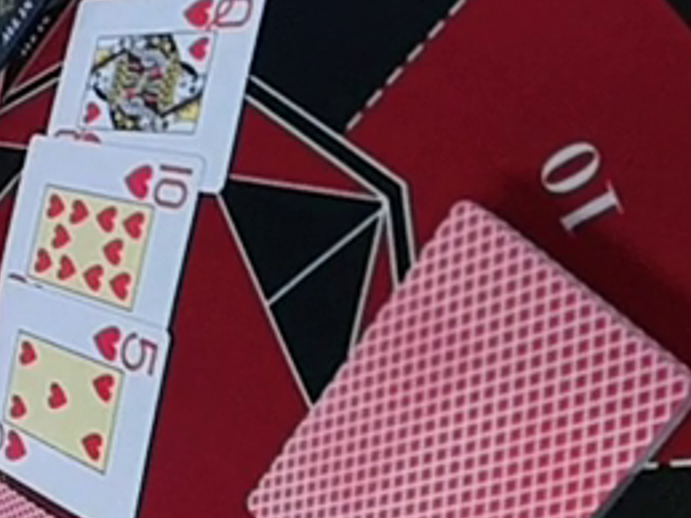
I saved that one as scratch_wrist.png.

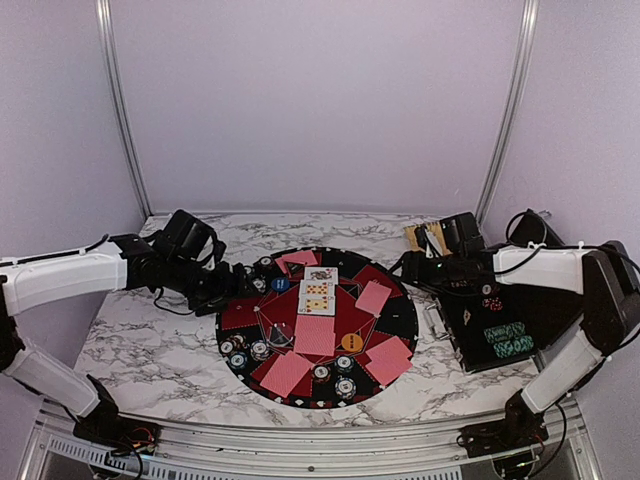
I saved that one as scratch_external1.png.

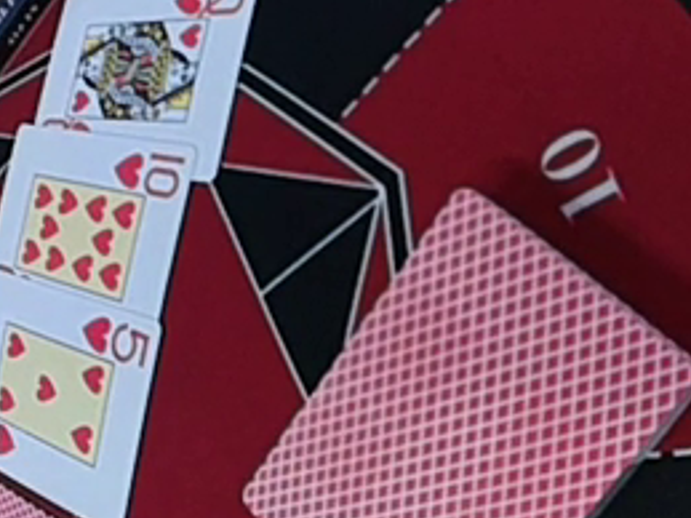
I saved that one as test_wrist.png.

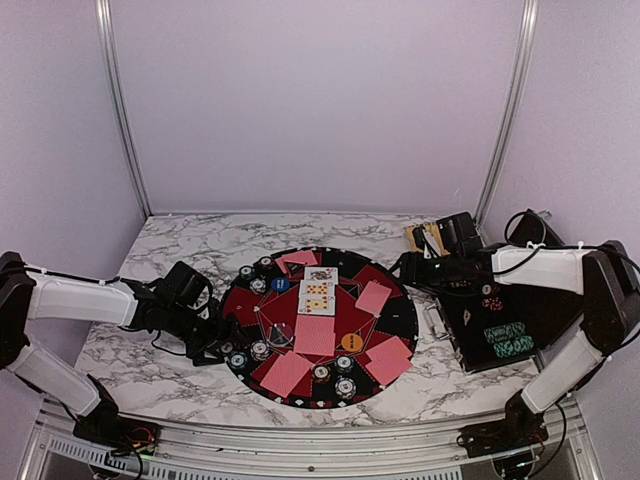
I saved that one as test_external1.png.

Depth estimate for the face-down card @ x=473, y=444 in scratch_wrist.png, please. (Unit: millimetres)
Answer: 181 mm
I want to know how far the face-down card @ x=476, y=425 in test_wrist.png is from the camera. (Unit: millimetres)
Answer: 179 mm
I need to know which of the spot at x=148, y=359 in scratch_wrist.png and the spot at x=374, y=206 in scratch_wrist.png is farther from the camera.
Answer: the spot at x=148, y=359 in scratch_wrist.png
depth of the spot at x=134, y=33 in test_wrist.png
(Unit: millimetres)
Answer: 275 mm
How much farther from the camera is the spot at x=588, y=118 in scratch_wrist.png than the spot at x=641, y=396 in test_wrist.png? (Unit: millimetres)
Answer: 30 mm
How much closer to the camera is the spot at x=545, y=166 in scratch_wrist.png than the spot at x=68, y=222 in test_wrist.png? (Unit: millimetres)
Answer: 81 mm
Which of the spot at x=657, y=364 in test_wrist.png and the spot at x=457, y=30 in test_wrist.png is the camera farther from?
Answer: the spot at x=457, y=30 in test_wrist.png
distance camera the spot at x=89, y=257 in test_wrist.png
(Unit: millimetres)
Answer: 269 mm
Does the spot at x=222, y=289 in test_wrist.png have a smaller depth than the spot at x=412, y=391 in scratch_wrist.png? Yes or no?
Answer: no
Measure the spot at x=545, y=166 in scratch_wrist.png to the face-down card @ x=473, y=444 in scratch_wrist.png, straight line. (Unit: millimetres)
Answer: 62 mm
